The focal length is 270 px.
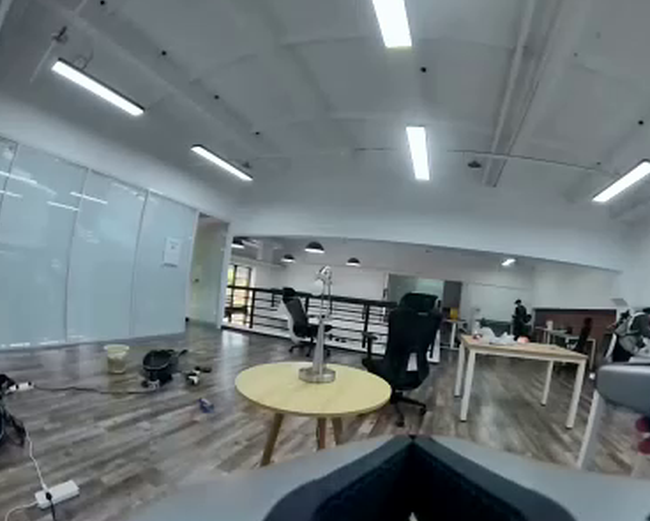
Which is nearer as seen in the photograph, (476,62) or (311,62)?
(476,62)

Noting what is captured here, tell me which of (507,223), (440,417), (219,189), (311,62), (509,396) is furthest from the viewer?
(219,189)

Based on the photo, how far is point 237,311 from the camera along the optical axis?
615.9 centimetres

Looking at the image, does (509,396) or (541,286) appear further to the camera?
(541,286)

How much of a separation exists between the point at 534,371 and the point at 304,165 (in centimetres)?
595.7

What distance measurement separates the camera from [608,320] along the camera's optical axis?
293.9cm

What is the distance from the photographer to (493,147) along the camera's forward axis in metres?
3.090

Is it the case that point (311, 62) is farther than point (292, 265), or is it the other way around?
point (292, 265)

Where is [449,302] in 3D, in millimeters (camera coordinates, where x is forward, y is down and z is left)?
(4930, 829, -2482)

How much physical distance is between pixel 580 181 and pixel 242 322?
281.93 inches

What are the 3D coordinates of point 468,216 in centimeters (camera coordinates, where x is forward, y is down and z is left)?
(409.1, -82.4, -237.3)

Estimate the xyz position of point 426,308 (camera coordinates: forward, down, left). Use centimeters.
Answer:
(196.7, 36.9, -78.6)

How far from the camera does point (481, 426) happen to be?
1759mm

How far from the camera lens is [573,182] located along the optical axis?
3.086m

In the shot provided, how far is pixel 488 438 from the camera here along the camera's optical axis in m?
1.537

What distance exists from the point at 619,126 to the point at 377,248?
15.564ft

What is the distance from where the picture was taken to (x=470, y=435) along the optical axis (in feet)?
5.334

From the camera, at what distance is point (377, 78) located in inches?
117.55

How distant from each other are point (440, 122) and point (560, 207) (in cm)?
261.1

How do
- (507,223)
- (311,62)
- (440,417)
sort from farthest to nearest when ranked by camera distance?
(507,223)
(311,62)
(440,417)

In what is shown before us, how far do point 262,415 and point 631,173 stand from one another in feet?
14.651

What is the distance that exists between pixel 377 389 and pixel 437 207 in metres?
4.072

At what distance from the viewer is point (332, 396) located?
2.799ft
